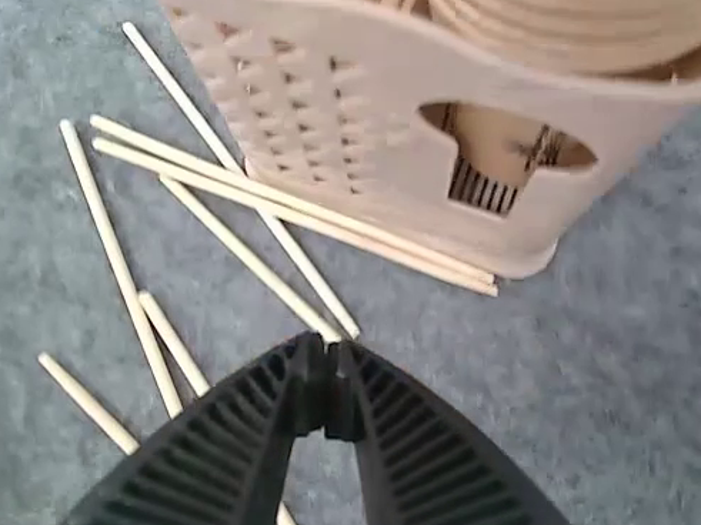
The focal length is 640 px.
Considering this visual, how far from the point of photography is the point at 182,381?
272mm

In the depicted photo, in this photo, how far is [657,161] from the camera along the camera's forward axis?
0.286 metres

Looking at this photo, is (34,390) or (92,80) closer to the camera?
(34,390)

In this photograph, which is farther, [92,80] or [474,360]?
[92,80]

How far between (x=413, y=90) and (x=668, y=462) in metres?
0.188

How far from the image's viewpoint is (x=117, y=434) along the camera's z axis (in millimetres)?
265

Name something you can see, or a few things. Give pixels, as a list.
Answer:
- cups [578, 7]

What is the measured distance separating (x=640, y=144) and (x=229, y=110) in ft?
0.441

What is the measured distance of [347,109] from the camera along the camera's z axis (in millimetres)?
187

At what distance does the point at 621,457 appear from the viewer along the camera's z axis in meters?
0.253

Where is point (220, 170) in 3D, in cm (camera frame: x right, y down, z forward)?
(-5.9, -4.2, 29.4)

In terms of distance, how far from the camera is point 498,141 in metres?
0.189

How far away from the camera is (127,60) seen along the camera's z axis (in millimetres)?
318

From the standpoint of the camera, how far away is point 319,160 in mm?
238

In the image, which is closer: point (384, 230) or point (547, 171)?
point (547, 171)

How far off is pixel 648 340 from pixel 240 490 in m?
0.223

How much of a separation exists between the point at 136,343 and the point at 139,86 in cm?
12.5

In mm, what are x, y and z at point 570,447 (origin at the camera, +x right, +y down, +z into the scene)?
(88, 74, 255)
